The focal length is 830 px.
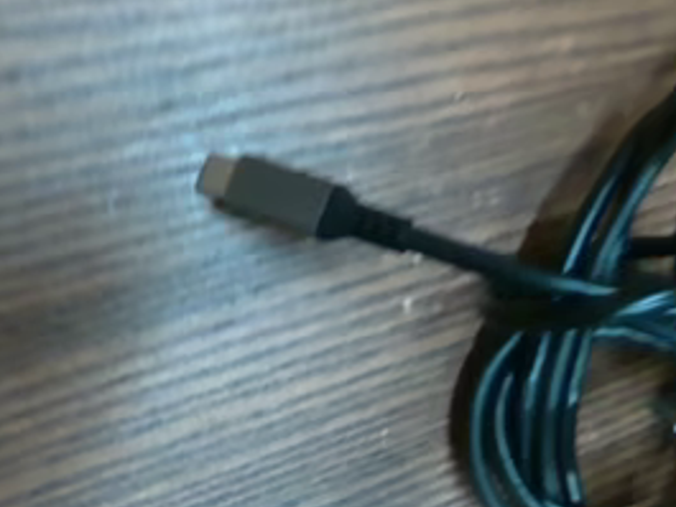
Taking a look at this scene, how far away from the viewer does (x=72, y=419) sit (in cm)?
15.5

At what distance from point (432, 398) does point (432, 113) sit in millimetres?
61

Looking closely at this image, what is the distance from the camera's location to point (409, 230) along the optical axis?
0.144 meters

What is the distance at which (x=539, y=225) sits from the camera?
0.186 m

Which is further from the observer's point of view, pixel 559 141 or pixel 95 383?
pixel 559 141

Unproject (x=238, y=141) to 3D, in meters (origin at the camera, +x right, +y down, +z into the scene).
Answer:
(-0.020, -0.022, 0.165)

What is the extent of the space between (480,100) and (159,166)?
0.071m

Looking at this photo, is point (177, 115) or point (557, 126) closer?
point (177, 115)

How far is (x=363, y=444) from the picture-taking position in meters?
0.172

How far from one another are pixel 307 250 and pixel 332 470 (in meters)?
0.045

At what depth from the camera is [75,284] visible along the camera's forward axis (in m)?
0.155

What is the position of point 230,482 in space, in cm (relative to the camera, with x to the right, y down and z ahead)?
(-2.1, 4.5, 16.3)

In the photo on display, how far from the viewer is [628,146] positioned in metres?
0.173

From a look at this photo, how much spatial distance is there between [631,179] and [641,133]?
1.4 centimetres

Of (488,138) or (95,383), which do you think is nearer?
(95,383)

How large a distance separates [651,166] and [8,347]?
0.128m

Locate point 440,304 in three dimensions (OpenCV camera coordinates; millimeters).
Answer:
(22, 11, 178)

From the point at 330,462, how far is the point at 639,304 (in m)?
0.070

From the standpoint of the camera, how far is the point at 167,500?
16.0cm

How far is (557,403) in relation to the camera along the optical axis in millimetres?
170

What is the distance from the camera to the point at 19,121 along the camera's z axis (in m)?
0.152
